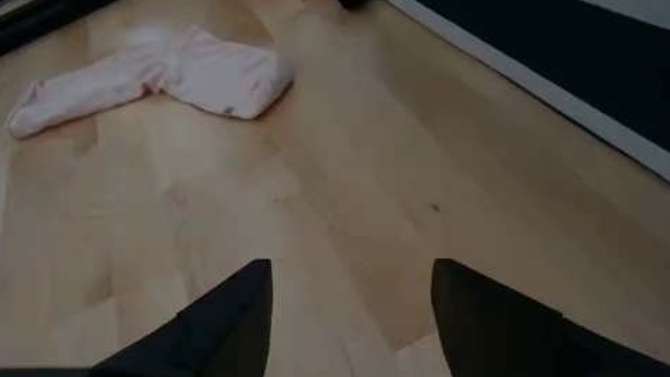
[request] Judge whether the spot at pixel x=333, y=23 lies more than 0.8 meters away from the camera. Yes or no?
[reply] no
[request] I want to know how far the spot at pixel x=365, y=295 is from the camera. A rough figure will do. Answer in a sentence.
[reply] The distance from the camera to the spot at pixel x=365, y=295 is 23 centimeters.
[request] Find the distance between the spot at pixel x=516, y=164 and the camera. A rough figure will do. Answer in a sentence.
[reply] Looking through the camera, the spot at pixel x=516, y=164 is about 26 centimeters away.
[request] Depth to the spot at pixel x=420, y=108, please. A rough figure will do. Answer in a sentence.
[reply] From the viewpoint of this photo, the spot at pixel x=420, y=108 is 31 centimeters away.
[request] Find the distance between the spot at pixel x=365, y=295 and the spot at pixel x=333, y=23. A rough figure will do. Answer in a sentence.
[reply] The estimated distance from the spot at pixel x=333, y=23 to the spot at pixel x=365, y=295 is 26 centimeters.
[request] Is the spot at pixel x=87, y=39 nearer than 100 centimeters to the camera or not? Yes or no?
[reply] yes
